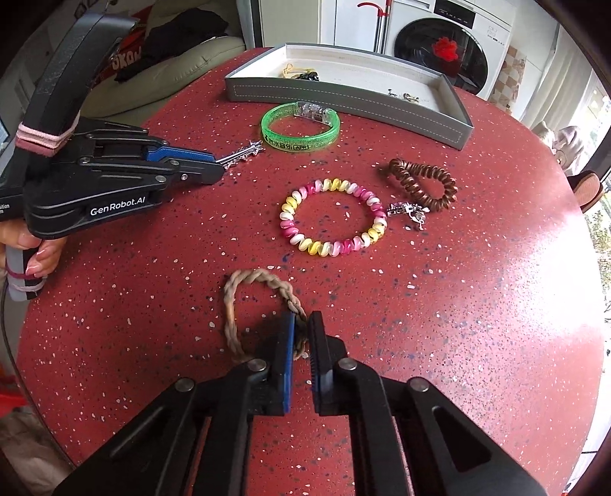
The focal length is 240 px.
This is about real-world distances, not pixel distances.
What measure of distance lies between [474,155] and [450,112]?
85mm

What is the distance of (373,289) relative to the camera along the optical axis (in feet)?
0.449

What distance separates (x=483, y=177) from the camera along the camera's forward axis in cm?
18.2

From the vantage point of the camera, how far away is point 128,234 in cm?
16.0

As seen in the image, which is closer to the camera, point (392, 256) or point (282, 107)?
point (392, 256)

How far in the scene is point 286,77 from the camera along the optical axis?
0.264 m

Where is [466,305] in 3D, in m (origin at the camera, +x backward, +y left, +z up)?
(-0.129, -0.115, -0.031)

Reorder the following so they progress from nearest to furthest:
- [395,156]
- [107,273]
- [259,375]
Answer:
[259,375]
[107,273]
[395,156]

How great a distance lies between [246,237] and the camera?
0.504 ft

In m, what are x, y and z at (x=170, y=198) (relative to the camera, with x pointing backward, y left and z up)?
(-0.172, 0.109, 0.052)

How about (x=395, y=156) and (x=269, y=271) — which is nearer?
(x=269, y=271)

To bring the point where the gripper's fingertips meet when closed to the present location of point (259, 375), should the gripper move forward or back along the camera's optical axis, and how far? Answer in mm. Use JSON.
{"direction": "back", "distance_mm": 56}

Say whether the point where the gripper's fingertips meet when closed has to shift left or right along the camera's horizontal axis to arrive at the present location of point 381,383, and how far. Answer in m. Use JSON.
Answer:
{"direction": "right", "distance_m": 0.026}

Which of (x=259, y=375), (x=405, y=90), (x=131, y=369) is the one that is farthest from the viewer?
(x=405, y=90)

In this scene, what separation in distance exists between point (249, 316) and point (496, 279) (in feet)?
0.605

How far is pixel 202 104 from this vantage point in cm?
24.9

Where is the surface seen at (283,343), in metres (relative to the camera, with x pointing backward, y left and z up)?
(-0.092, 0.006, -0.034)

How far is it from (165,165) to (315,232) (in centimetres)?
10.9

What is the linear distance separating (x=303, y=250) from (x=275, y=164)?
0.277 feet

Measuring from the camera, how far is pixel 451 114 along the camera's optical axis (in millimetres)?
220

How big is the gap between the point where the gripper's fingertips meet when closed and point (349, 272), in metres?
0.044

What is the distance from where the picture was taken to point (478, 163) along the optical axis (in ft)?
0.629

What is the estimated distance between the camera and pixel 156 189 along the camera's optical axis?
108 mm

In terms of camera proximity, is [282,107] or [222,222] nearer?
[222,222]

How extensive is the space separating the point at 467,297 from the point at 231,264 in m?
0.162

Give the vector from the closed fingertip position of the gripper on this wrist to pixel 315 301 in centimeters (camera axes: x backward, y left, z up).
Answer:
(-0.6, -0.8, 1.3)

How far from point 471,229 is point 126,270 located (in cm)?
27.7
